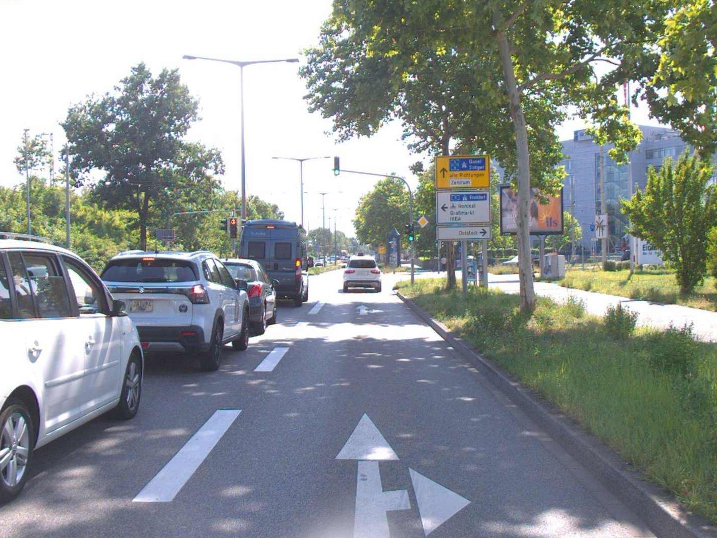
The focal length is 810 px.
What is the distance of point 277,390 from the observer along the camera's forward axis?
959 cm

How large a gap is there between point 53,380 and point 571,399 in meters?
4.36

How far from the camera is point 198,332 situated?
10501mm

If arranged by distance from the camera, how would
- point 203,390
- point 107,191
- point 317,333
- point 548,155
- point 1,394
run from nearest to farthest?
point 1,394 → point 203,390 → point 317,333 → point 548,155 → point 107,191

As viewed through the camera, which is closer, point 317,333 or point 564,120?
point 317,333

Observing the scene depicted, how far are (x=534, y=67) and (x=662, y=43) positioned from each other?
11.9 meters

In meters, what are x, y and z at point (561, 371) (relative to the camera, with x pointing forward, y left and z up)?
(8.69, -2.18, -1.04)

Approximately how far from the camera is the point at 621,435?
19.3 ft

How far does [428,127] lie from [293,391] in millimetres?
24221

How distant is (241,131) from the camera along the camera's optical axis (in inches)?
1481

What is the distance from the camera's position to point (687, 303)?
24019 mm

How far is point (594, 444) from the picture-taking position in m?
6.13

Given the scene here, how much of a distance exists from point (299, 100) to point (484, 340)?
20.5 meters

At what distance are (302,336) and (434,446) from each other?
9.81 m

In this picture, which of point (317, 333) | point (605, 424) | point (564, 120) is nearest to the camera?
point (605, 424)

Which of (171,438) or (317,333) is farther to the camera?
(317,333)

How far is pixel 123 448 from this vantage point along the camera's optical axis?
6555 mm

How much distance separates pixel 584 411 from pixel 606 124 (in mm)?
15139

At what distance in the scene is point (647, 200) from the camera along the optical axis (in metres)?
28.8

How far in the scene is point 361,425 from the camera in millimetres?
7522

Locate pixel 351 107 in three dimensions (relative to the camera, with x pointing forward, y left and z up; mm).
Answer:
(30319, 269, 5737)

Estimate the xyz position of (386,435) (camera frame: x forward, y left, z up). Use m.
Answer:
(7.16, -0.24, -1.39)

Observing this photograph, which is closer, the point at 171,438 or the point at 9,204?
the point at 171,438
